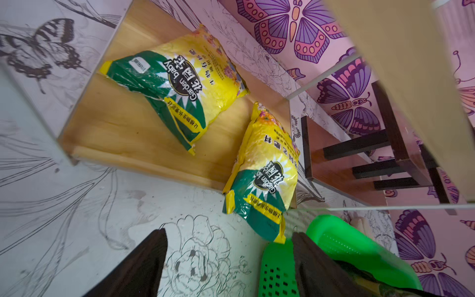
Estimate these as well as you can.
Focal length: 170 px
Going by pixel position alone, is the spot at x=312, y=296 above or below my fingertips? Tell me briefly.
The spot at x=312, y=296 appears below the fingertips in the photo.
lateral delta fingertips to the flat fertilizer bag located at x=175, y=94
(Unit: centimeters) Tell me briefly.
5.6 centimetres to the left.
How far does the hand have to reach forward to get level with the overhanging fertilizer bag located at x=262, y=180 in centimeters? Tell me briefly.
About 8.3 centimetres.
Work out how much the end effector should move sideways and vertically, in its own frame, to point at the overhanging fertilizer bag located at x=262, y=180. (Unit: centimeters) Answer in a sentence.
It's 3.5 centimetres to the right and 2.4 centimetres down.
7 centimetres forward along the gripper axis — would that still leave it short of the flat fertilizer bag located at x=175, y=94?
Yes
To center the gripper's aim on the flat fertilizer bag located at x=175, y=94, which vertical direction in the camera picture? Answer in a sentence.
I'd say up.
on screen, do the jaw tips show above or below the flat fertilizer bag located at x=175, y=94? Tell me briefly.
In the photo, the jaw tips are below the flat fertilizer bag located at x=175, y=94.
